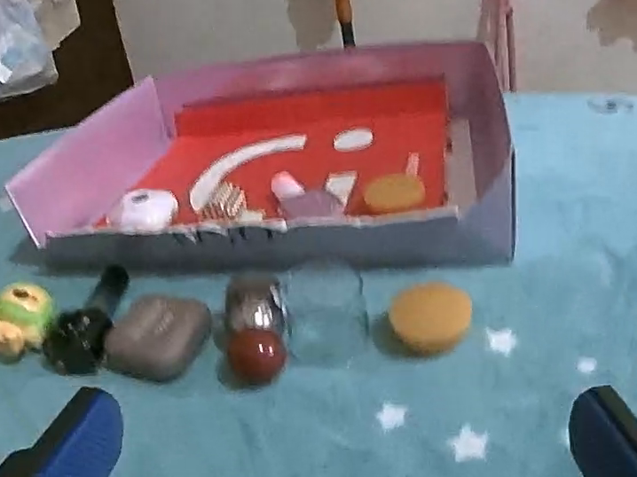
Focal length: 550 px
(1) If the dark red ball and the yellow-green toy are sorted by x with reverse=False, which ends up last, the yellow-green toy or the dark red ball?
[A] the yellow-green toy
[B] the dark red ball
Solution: [B] the dark red ball
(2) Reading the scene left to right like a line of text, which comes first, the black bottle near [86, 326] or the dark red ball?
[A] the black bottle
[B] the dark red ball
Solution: [A] the black bottle
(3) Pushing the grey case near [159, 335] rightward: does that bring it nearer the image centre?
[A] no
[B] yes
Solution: [B] yes
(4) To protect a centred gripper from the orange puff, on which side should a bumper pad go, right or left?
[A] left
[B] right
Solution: [B] right
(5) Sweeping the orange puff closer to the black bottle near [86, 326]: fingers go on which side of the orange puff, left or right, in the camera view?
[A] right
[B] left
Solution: [A] right
